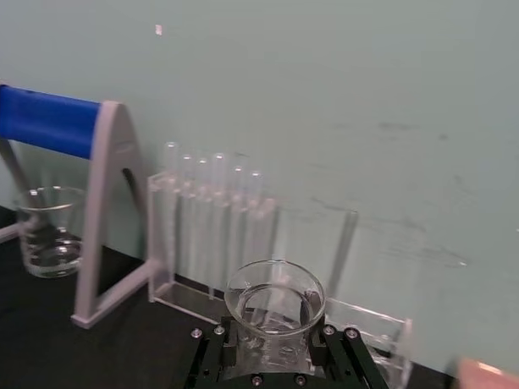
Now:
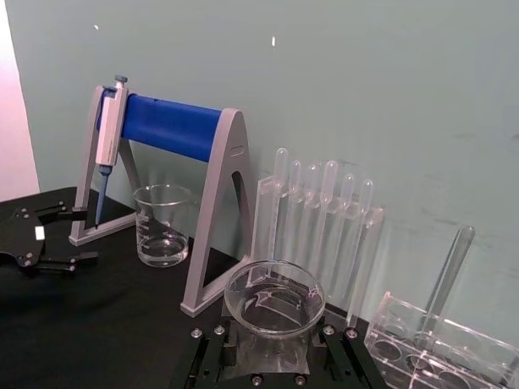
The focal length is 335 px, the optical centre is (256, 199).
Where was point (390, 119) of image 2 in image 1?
[276, 110]
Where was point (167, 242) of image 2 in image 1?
[62, 249]
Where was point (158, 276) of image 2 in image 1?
[49, 288]
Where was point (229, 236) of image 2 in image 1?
[133, 238]
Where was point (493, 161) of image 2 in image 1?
[366, 148]
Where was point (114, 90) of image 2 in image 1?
out of view
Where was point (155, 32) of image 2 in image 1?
[30, 16]
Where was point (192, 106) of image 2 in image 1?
[71, 99]
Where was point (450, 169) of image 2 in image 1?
[332, 157]
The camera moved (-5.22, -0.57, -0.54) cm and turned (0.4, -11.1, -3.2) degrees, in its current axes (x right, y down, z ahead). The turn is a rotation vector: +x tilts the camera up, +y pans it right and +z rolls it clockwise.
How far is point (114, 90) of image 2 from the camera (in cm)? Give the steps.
Same point in image 1: out of view, so can't triangulate
Estimated depth ~ 49.5 cm
